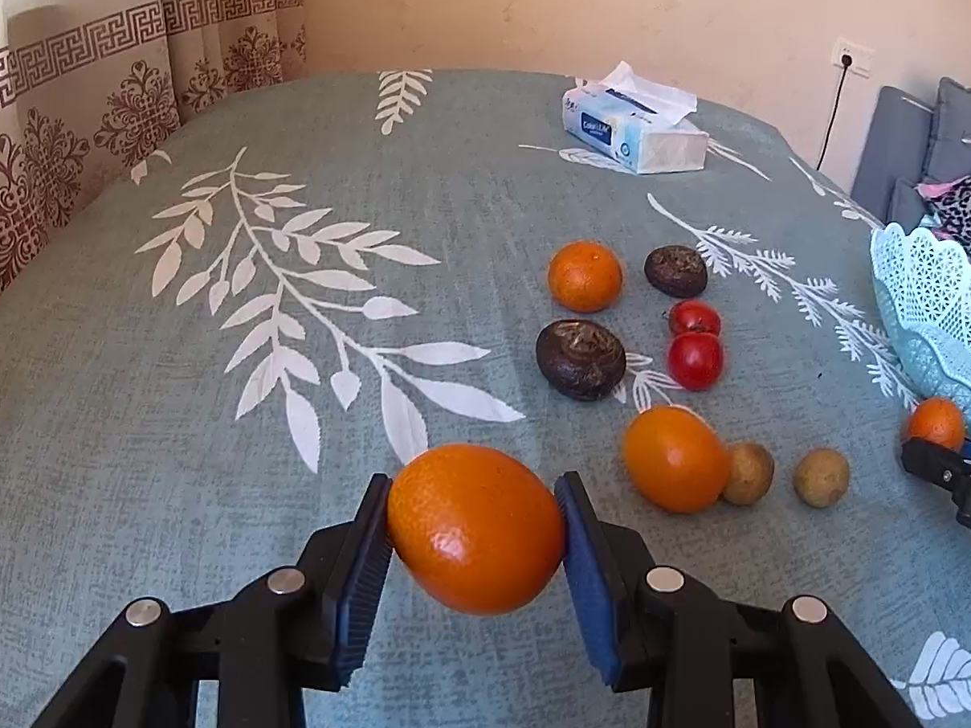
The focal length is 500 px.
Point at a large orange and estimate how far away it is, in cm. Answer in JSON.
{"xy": [475, 528], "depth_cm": 9.3}
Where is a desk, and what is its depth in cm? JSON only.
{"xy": [78, 439], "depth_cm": 17.7}
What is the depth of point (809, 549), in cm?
16.2
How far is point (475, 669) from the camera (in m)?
0.134
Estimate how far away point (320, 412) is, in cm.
20.9
